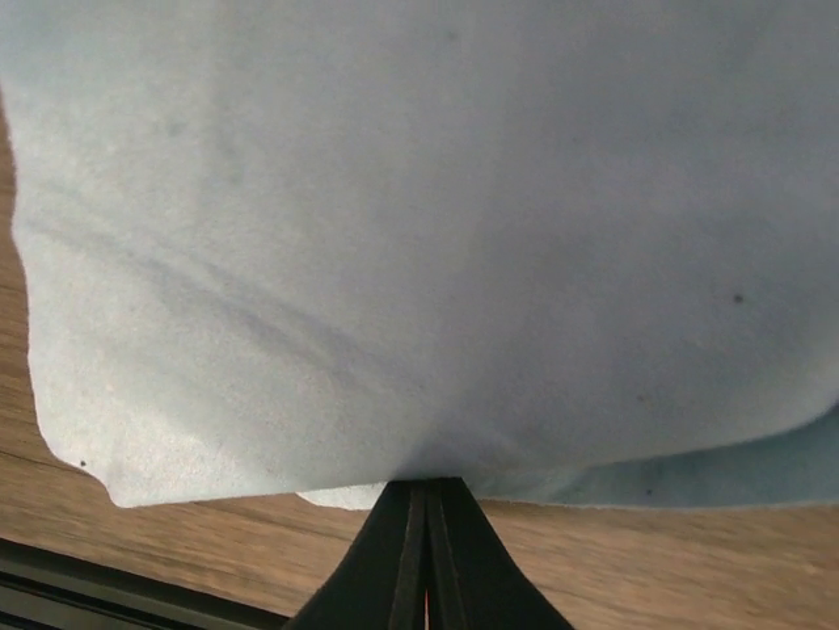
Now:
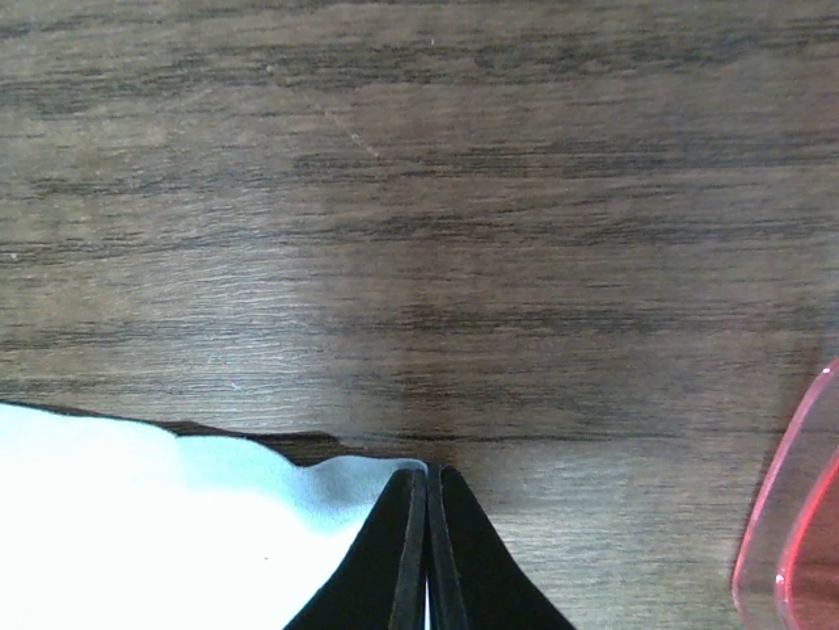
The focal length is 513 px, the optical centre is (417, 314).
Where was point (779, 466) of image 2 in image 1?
out of view
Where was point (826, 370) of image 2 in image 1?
out of view
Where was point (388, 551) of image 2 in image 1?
on the gripper
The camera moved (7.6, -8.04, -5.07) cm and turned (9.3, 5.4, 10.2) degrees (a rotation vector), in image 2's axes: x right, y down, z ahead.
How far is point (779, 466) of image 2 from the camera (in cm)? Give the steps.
Match in image 1: out of view, so can't triangulate
Depth ≈ 8.8 cm
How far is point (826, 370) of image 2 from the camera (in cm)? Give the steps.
Match in image 1: out of view, so can't triangulate
Depth ≈ 8.1 cm
